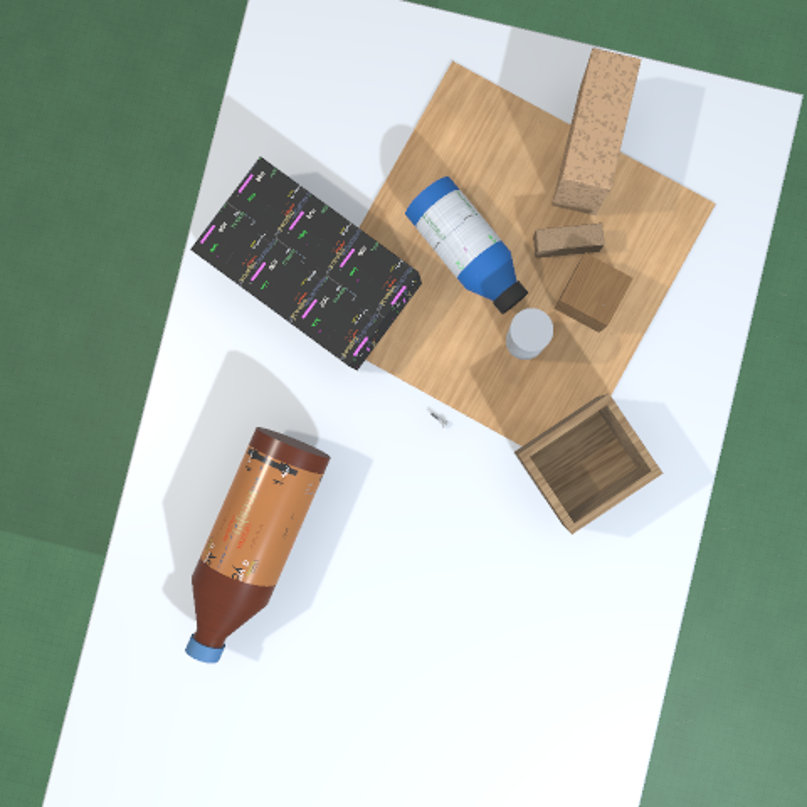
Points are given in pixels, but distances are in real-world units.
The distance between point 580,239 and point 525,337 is 12 cm.
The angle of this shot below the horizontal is 85°.
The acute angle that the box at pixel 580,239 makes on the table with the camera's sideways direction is 5°.
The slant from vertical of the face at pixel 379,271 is 90°.
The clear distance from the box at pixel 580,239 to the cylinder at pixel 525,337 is 6 cm.
